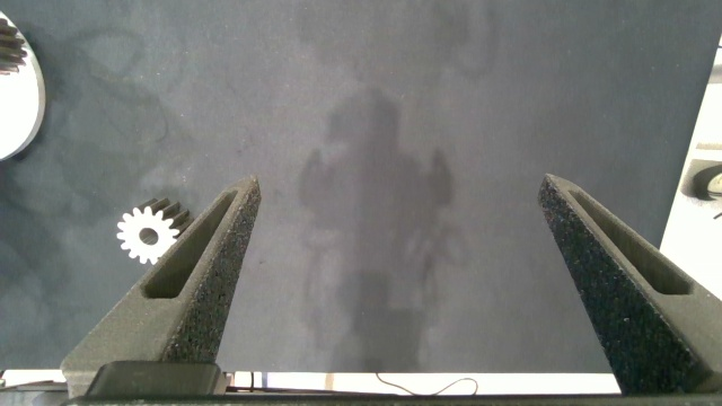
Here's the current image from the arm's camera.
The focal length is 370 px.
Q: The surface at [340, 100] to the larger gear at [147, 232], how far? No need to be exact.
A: 8 inches.
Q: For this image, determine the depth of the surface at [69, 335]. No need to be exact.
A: 14 inches.
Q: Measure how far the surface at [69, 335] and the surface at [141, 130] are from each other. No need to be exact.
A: 9 inches.
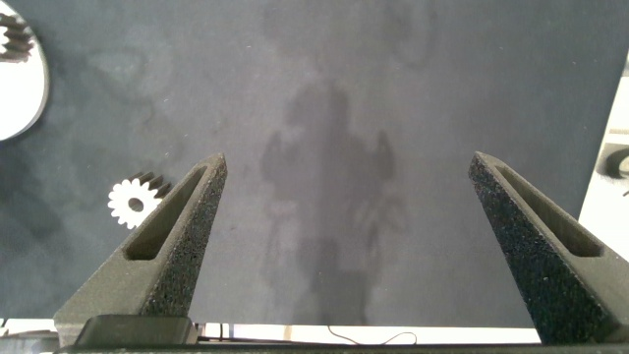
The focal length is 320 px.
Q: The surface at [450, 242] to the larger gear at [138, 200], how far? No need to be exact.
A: 13 inches.
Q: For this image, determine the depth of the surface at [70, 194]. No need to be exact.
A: 13 inches.
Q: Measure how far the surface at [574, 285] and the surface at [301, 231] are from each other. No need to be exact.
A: 11 inches.
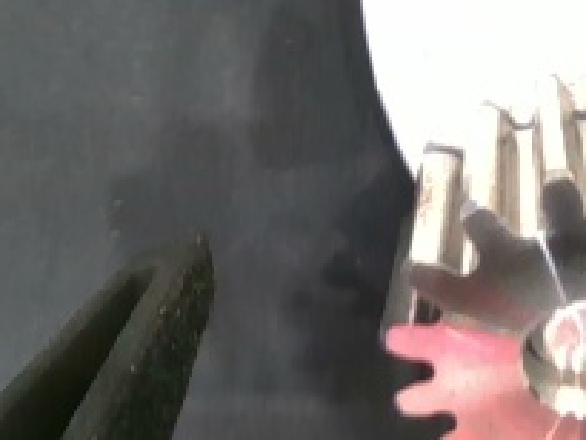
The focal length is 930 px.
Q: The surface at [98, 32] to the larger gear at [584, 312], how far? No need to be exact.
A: 3 inches.
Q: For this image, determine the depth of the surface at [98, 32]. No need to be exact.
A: 6 inches.
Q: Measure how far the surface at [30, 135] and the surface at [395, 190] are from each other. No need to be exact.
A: 2 inches.
